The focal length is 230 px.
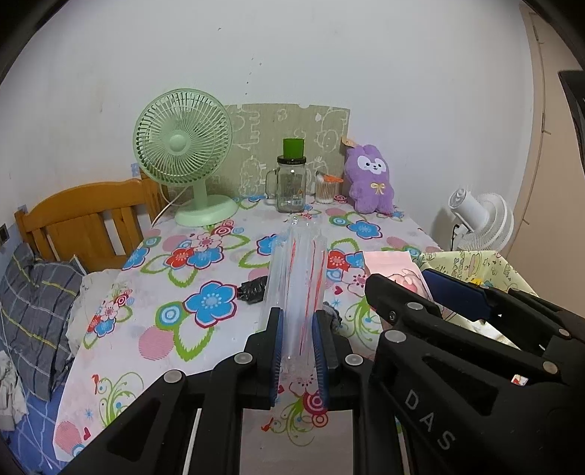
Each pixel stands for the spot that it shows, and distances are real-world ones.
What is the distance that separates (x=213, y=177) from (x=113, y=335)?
0.528m

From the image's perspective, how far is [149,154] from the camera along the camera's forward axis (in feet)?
1.267

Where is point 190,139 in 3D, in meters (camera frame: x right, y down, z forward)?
(-0.196, -0.194, 0.385)

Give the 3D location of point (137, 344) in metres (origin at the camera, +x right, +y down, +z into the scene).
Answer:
(-0.213, 0.140, 0.234)

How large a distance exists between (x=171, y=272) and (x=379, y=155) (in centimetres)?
62.8

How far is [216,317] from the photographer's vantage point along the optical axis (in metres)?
0.291

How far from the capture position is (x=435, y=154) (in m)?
0.689

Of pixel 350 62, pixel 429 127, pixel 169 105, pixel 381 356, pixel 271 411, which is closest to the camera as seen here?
pixel 381 356

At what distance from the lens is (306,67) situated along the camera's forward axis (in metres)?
0.522

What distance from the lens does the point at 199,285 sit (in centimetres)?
34.5

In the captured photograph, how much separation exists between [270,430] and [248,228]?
41.1 cm

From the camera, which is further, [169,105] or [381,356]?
[169,105]

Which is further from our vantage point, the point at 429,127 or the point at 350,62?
the point at 429,127

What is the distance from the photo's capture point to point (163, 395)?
0.048 metres

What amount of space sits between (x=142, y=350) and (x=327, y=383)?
28.5cm

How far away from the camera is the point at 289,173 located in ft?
1.767

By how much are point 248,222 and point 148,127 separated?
0.322 metres

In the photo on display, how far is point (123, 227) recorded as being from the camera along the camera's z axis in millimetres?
640

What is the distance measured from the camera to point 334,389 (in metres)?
0.060

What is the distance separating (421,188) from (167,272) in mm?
847

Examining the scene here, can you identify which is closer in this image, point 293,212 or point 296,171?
point 296,171

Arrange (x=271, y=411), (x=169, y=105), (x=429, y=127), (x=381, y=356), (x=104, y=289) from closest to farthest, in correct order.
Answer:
(x=381, y=356)
(x=271, y=411)
(x=169, y=105)
(x=104, y=289)
(x=429, y=127)

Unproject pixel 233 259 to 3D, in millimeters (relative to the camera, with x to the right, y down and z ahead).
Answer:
(-107, 40, 410)
